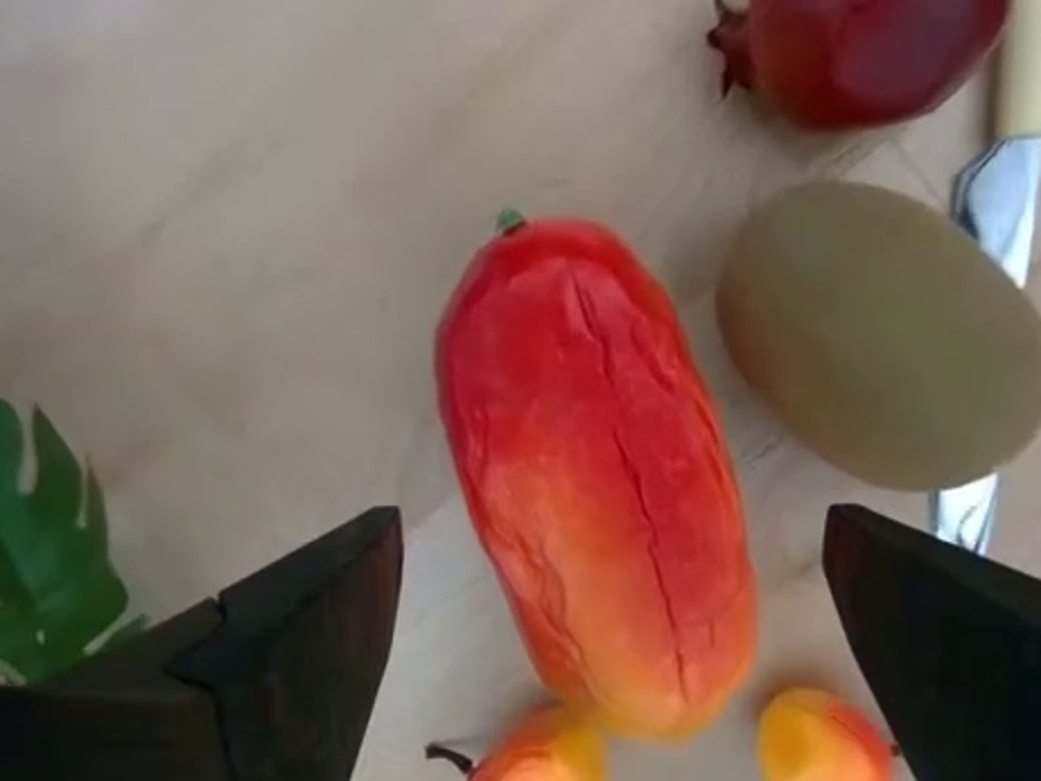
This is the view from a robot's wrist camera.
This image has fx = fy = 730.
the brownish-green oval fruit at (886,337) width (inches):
1.9
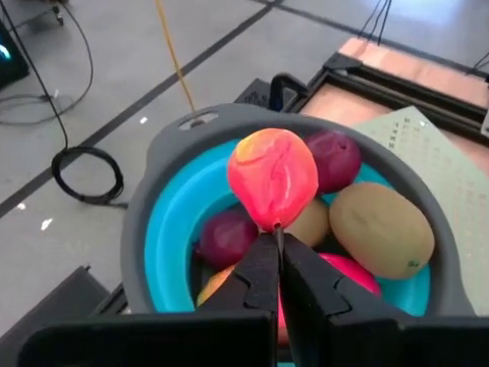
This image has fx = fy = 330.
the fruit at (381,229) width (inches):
2.6
